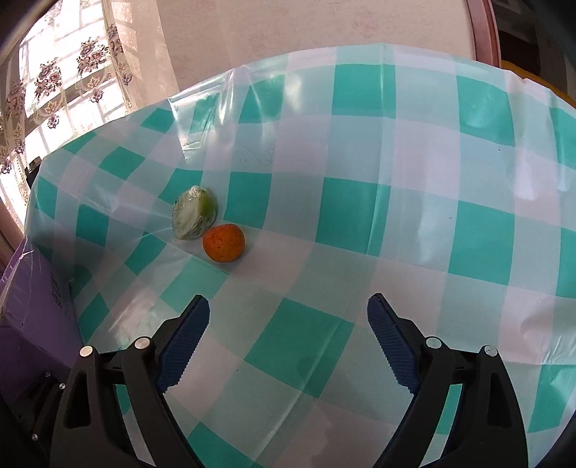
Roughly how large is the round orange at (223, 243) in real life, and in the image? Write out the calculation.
Actual size ≈ 3.3 cm
Edges: (220, 225), (227, 261)
Size in pixels = √((227 - 220)² + (261 - 225)²) = 37 px
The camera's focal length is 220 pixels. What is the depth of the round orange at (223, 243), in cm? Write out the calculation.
Depth = focal length · actual size / size in pixels = 220 · 3.3 / 37 = 19.6 cm
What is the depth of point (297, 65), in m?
0.178
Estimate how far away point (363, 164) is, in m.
0.163
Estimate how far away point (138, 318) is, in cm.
17.2
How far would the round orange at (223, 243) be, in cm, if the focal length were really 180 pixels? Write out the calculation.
Depth = focal length · actual size / size in pixels = 180 · 3.3 / 37 = 16.1 cm
